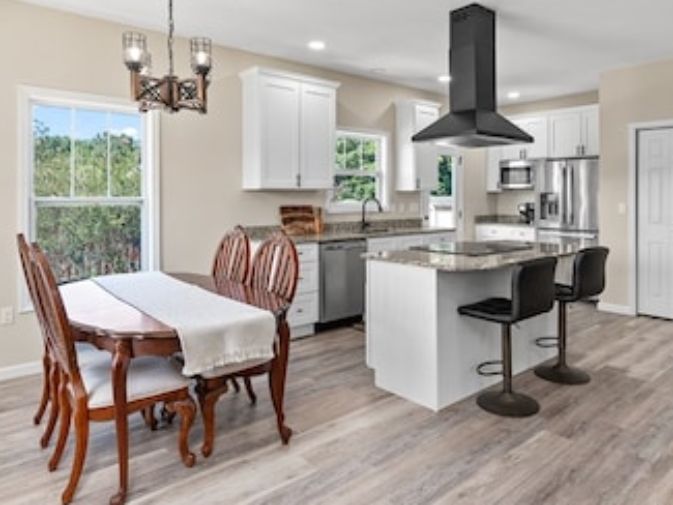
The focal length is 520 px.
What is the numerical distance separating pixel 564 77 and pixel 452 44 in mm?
2585

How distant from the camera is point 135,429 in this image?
3156 millimetres

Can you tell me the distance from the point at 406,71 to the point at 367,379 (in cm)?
340

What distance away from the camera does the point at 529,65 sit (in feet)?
16.8

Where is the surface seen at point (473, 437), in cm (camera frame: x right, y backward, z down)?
(74, -289, 96)

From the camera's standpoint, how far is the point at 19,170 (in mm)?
3749

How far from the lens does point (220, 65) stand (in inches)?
181

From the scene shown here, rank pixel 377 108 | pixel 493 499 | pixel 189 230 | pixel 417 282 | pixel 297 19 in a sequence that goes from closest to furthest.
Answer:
pixel 493 499, pixel 417 282, pixel 297 19, pixel 189 230, pixel 377 108

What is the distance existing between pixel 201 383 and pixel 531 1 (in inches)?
127

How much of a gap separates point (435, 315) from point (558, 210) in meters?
3.95

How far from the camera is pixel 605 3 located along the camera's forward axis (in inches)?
133

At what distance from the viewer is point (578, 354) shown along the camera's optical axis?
4149 mm

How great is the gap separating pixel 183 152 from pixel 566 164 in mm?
4488

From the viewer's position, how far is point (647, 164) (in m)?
5.03

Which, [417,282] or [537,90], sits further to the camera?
[537,90]

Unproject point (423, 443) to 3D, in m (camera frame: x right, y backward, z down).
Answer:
(0.47, -2.84, 0.97)

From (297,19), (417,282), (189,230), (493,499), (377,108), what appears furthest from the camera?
(377,108)

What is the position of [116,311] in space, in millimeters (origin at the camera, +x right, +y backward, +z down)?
(-1051, -2678, 262)

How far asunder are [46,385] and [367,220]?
3.72 meters

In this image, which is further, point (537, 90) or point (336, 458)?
point (537, 90)

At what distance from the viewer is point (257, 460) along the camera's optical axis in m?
2.73

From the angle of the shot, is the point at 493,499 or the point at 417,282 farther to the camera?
the point at 417,282

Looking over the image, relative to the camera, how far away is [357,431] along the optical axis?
300 cm
